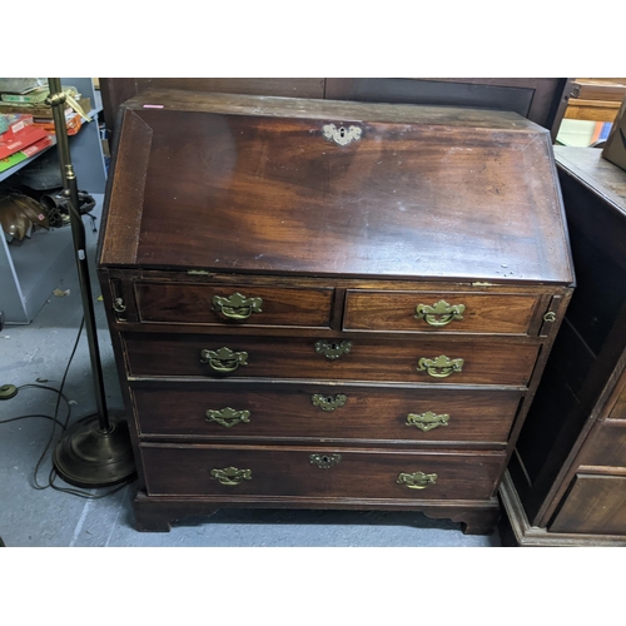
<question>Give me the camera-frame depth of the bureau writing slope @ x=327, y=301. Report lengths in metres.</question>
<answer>The depth of the bureau writing slope @ x=327, y=301 is 1.43 metres.</answer>
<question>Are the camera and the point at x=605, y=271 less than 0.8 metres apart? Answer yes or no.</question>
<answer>no</answer>
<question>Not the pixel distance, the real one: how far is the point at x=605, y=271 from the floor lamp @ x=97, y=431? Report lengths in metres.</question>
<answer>The straight-line distance between the point at x=605, y=271 and the floor lamp @ x=97, y=431 is 1.32 metres.</answer>
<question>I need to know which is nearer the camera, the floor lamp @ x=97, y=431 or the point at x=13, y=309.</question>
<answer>Measured from the camera, the closer of the floor lamp @ x=97, y=431 and the point at x=13, y=309 is the floor lamp @ x=97, y=431.</answer>
